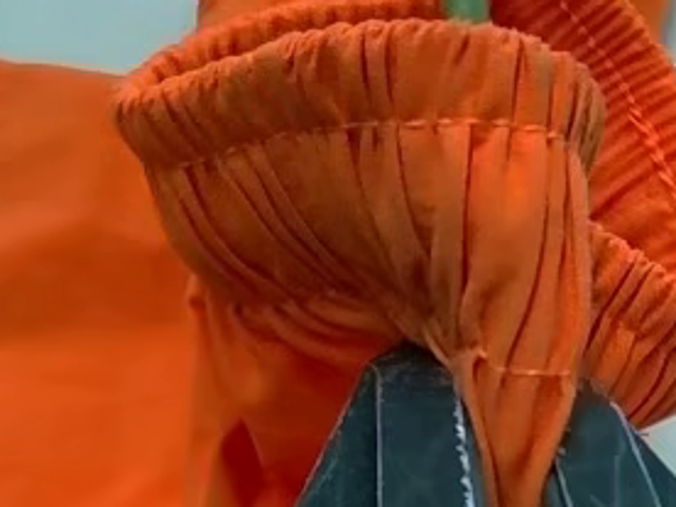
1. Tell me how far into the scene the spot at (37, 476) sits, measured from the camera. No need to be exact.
The camera sees the spot at (37, 476) at a depth of 230 millimeters.
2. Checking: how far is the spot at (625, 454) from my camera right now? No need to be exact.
Along the camera's viewing axis, the spot at (625, 454) is 68 millimeters out.
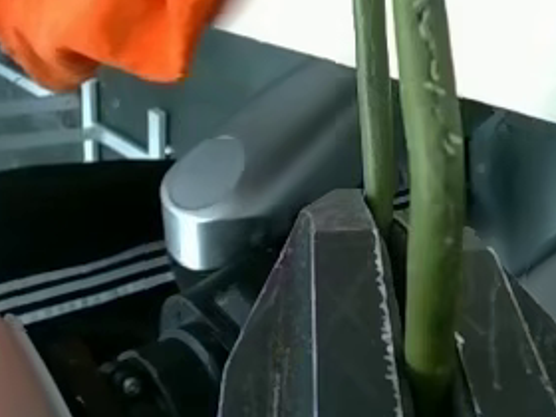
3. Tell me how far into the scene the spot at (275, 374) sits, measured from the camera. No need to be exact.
The camera sees the spot at (275, 374) at a depth of 64 millimeters.
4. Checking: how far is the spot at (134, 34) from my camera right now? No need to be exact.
Along the camera's viewing axis, the spot at (134, 34) is 230 millimeters out.
